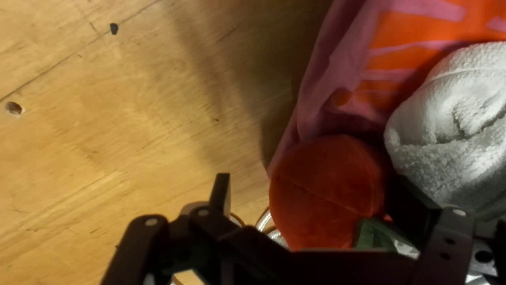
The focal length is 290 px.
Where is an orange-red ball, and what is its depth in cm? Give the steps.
Pixel: (323, 179)
Edges: (269, 192), (385, 190)
Span in the image = sqrt((385 - 269)^2 + (192 - 190)^2) = 116 px
True span: about 6.2 cm
Distance from the camera = focal length * true span / span in the image = 290 * 6.2 / 116 = 15.5 cm
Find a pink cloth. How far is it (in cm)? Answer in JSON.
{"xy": [336, 75], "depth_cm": 15.0}
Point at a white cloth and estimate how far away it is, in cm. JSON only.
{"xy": [466, 170], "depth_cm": 14.5}
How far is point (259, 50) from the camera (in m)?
0.179
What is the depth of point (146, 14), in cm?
16.8
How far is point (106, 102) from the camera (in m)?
0.192
